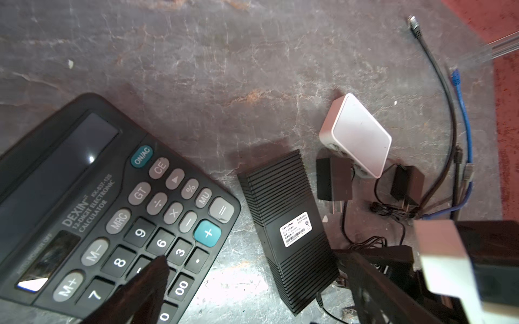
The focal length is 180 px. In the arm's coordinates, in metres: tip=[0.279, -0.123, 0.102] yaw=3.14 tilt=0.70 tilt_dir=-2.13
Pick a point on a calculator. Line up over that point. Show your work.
Calculator: at (112, 210)
Spot straight below the gripper: (220, 230)
Offset right in the image ≈ -0.078 m
Offset up in the image ≈ 0.023 m
Image right, in the arm's axes = (cos(yaw), sin(yaw)) = (cos(3.14), sin(3.14)) = (-1.000, 0.002)
Image up, in the arm's axes = (-sin(yaw), cos(yaw)) = (-0.002, -1.000)
Move = offset right × image right + offset up × image up = -0.078 × (-1.000, 0.002) + 0.023 × (-0.002, -1.000) = (0.078, -0.023) m
Target = tip + move = (0.279, -0.123) + (0.078, -0.023) = (0.357, -0.146) m
Length of the move = √(0.078² + (-0.023)²) = 0.081 m
Lined up before the move (within 0.02 m)? 0.081 ≥ 0.02, so no
